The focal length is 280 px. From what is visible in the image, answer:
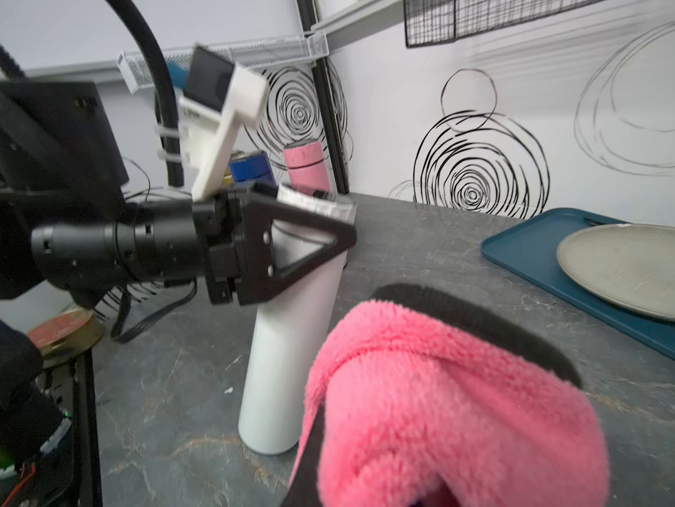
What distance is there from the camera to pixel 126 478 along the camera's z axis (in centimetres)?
30.2

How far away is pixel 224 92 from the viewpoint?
0.181 m

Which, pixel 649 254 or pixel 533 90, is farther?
pixel 533 90

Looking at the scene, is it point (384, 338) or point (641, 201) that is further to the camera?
point (641, 201)

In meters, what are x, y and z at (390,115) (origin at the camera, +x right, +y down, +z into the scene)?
(0.143, -0.340, 0.740)

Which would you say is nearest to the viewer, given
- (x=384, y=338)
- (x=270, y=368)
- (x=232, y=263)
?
(x=384, y=338)

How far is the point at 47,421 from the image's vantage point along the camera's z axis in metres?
0.343

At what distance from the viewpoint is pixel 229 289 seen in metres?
0.186

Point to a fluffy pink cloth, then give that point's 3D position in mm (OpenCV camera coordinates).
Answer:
[436,408], at (20, 28, 55)

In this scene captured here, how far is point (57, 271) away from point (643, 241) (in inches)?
25.54

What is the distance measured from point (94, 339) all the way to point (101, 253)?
0.451m

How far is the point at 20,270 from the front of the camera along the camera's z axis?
187 mm

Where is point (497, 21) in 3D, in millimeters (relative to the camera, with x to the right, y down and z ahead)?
(279, -375, 474)

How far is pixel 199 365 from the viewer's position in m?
0.415

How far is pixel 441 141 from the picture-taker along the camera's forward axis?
65.9cm

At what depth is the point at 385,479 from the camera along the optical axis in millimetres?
52

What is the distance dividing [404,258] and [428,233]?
3.81 inches

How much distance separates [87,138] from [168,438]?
0.303m
